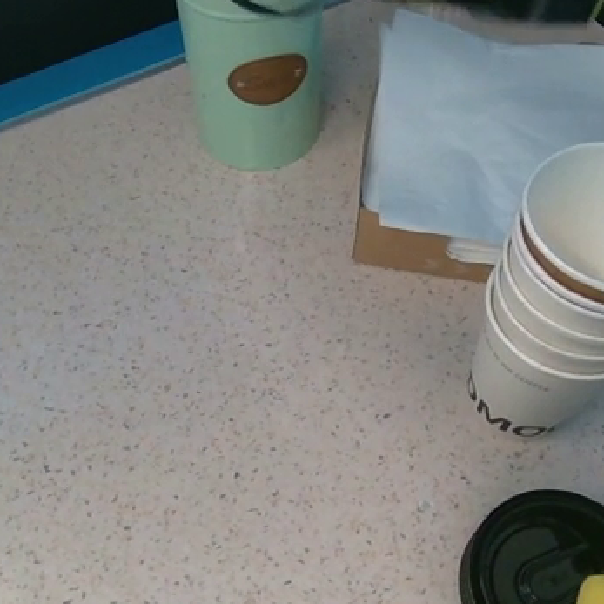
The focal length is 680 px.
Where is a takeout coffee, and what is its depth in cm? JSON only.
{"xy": [554, 361], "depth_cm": 33.2}
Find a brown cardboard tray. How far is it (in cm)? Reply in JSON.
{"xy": [406, 251], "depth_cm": 48.1}
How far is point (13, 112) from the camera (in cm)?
62.1
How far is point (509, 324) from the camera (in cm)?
33.9
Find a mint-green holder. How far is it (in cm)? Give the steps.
Position in the image: (246, 82)
Endpoints: (188, 68), (320, 62)
Apparent size = √((320 - 188)² + (68 - 62)²) = 132 px
True size ≈ 9.8 cm
Distance from the camera = focal length · true size / apparent size = 680 · 9.8 / 132 = 50.5 cm
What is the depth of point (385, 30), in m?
0.54
